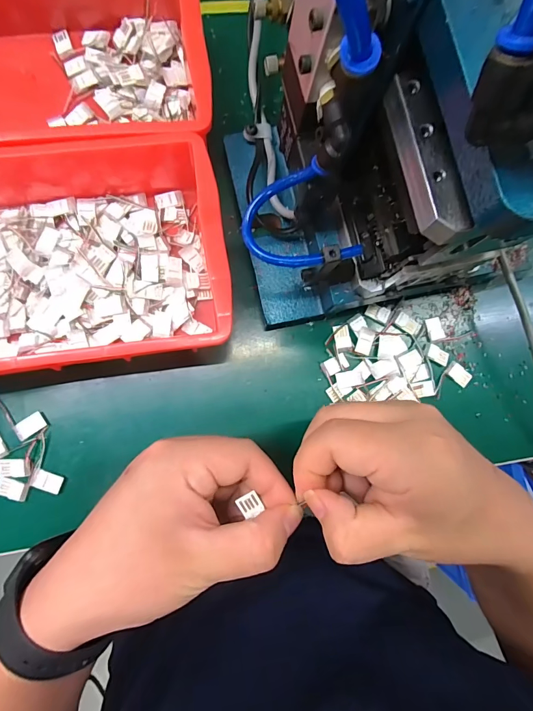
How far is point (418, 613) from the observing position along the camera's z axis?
31.9 centimetres

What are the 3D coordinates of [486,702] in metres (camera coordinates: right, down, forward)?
(0.135, 0.213, 0.231)

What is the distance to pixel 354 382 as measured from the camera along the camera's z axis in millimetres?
282

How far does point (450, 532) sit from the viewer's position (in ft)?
0.556

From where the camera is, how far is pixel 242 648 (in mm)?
261

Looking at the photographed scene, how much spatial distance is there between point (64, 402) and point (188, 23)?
263 millimetres

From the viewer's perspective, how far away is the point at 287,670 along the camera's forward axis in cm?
25.1

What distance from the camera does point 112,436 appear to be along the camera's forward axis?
0.872 ft

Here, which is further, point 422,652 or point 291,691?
point 422,652

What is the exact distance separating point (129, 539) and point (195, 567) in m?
0.032

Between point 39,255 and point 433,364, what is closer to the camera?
point 39,255

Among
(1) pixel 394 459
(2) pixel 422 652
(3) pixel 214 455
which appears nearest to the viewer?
(1) pixel 394 459

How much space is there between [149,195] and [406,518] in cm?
26.5

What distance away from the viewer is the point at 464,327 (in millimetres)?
301

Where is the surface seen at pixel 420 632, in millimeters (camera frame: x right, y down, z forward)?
(120, 215, 294)

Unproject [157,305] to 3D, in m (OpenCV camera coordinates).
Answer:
(-0.077, -0.035, 0.267)

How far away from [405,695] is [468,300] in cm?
27.5

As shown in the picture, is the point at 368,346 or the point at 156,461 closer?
the point at 156,461

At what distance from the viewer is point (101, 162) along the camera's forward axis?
0.267 metres

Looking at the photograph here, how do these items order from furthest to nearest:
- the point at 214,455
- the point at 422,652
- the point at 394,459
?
1. the point at 422,652
2. the point at 214,455
3. the point at 394,459

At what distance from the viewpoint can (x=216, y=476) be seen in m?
0.184

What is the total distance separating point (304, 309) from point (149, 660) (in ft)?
0.912

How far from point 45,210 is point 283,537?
10.24 inches
